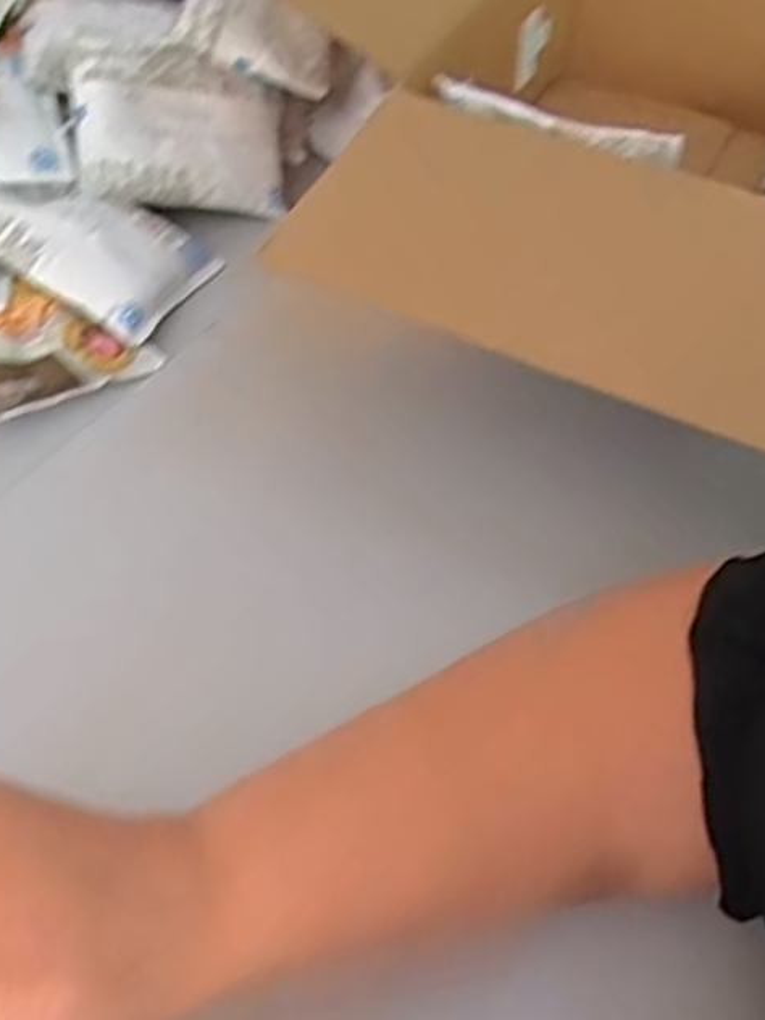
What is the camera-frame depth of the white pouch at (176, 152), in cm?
58.4
